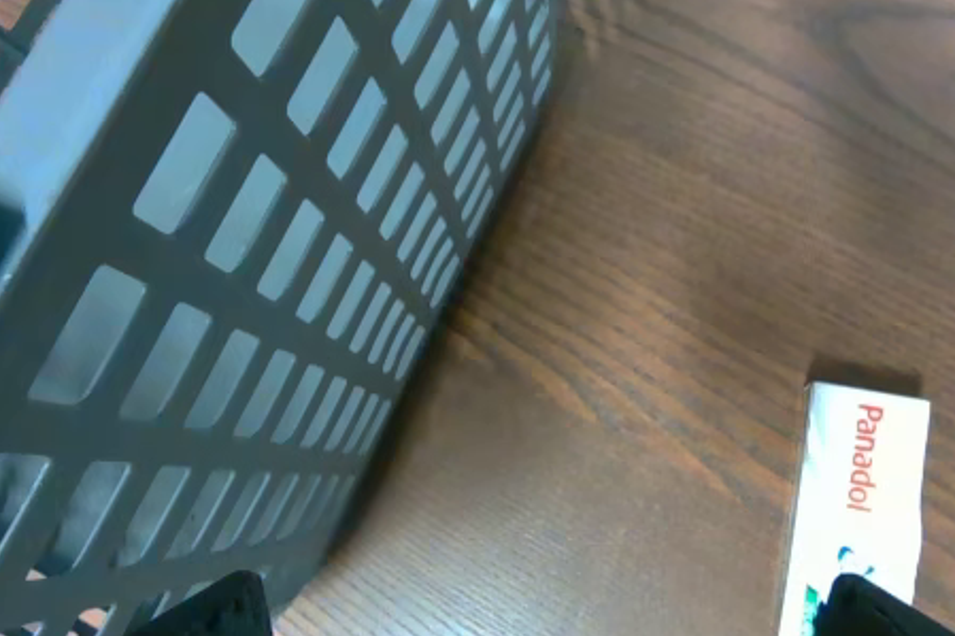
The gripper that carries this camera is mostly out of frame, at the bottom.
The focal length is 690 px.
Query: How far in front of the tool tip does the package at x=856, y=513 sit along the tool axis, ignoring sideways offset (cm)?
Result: 16.8 cm
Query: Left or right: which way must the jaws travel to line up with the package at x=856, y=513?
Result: Right
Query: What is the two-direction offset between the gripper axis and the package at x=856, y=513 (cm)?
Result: 13.8 cm right, 11.4 cm down
